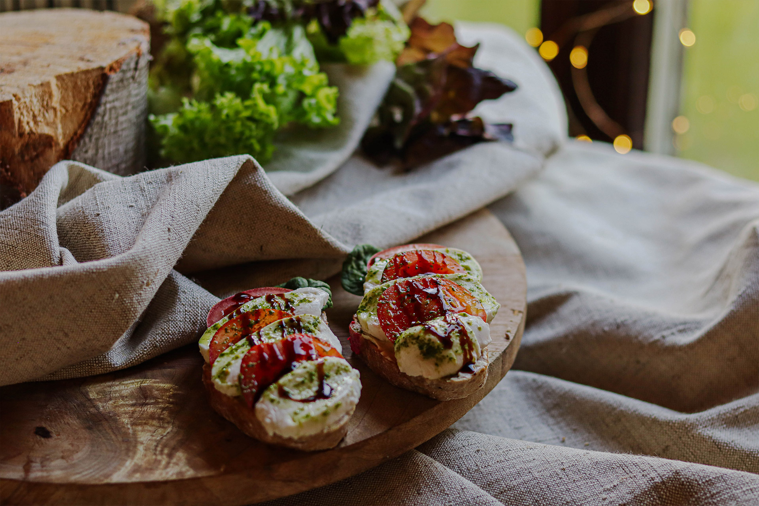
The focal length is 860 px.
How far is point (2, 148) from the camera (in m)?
0.60
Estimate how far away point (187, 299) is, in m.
0.58
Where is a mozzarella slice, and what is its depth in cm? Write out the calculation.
Location: (294, 303)
Opposite edges: (197, 343), (326, 293)
Size in the image = √((326 − 197)² + (343 − 293)²) = 138 px
True size ≈ 8.9 cm
Depth = focal length × true size ÷ size in the image = 860 × 8.9 ÷ 138 = 55.5 cm
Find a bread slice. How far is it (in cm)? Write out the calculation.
Location: (257, 429)
Opposite edges: (208, 397), (333, 447)
Size in the image = √((333 − 208)² + (447 − 397)²) = 135 px
True size ≈ 7.6 cm
Depth = focal length × true size ÷ size in the image = 860 × 7.6 ÷ 135 = 48.4 cm
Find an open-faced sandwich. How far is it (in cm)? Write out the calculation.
Location: (280, 365)
Opposite edges: (239, 293), (325, 448)
Size in the image = √((325 − 239)² + (448 − 293)²) = 177 px
True size ≈ 10.2 cm
Depth = focal length × true size ÷ size in the image = 860 × 10.2 ÷ 177 = 49.6 cm
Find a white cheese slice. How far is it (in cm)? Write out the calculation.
Location: (301, 402)
Opposite edges: (260, 421), (358, 377)
Size in the image = √((358 − 260)² + (421 − 377)²) = 107 px
True size ≈ 6.0 cm
Depth = focal length × true size ÷ size in the image = 860 × 6.0 ÷ 107 = 48.2 cm
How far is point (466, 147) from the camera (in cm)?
84.5
